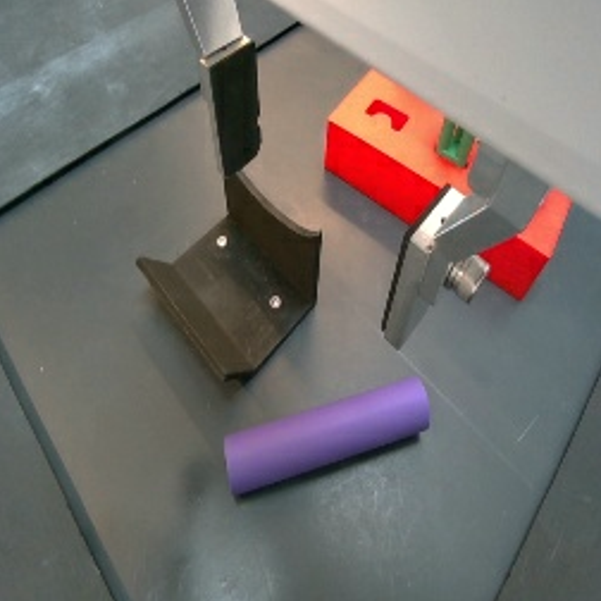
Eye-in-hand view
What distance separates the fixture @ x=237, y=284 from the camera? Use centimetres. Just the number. 34.6
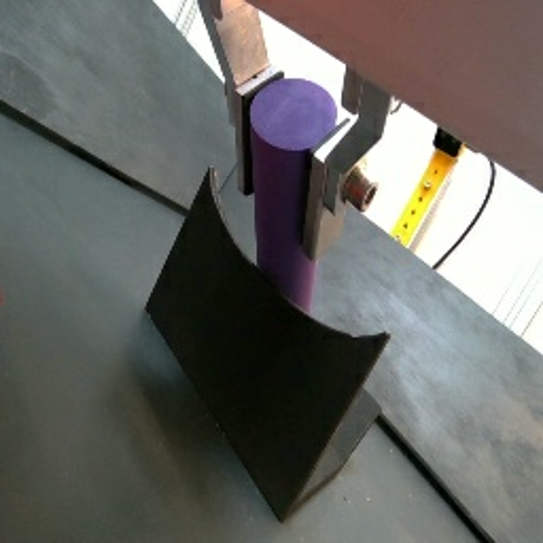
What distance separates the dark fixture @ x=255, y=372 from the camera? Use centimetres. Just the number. 15.8
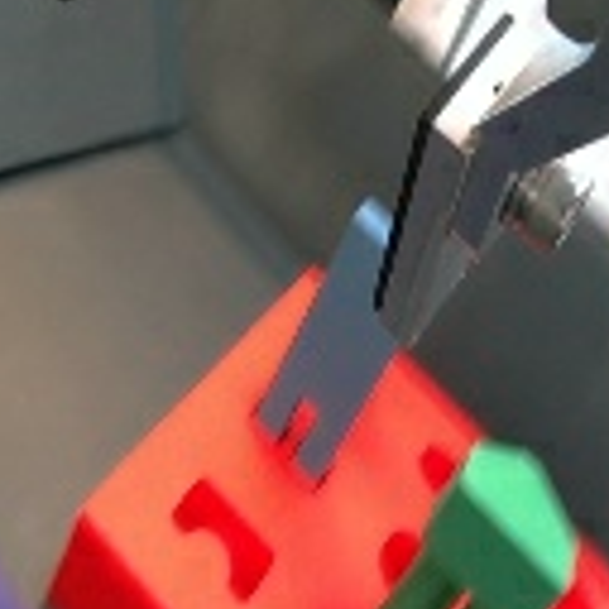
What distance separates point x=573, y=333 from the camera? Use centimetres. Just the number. 51.3
